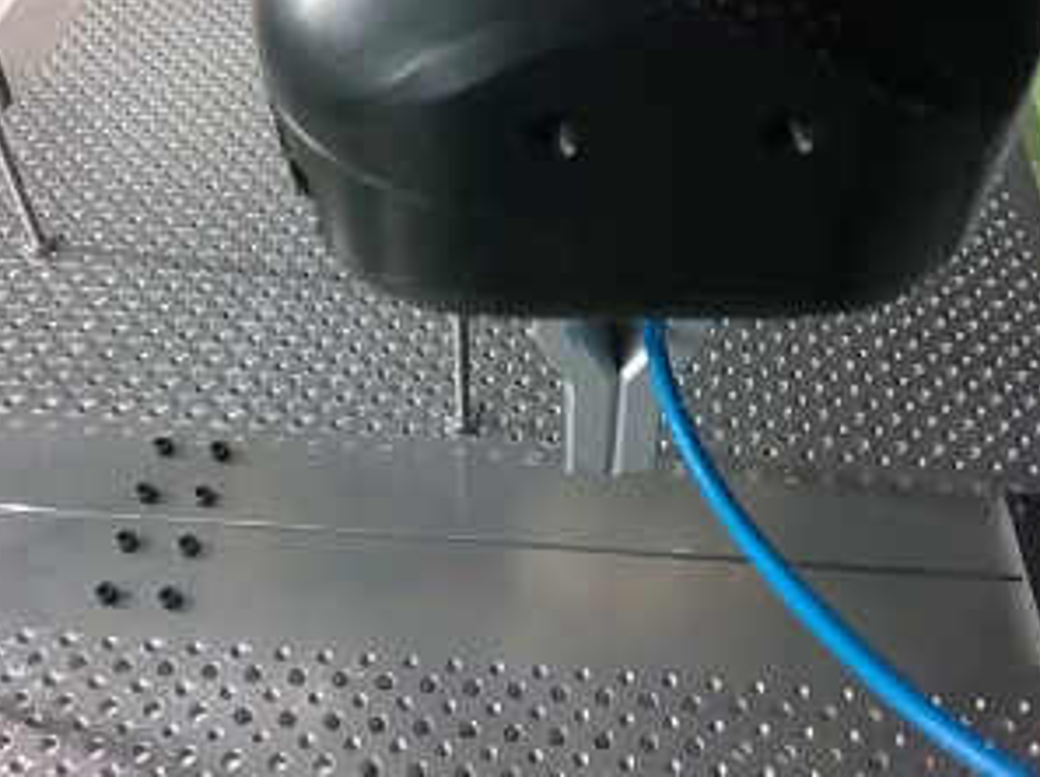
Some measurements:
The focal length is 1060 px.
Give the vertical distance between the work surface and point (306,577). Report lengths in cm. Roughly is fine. 0 centimetres.
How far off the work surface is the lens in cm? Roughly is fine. 45 centimetres.
